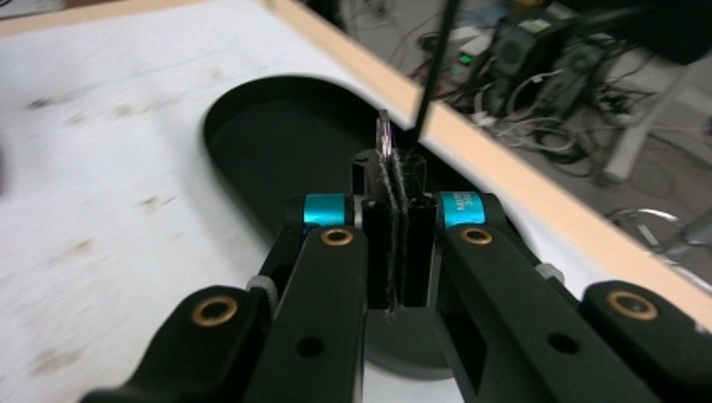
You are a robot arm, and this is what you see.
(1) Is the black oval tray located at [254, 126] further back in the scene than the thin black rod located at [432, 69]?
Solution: yes
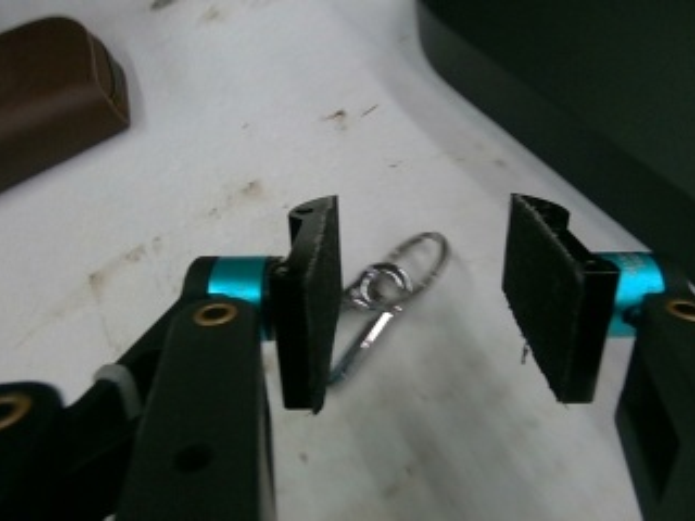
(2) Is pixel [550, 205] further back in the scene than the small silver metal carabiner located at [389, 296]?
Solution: no
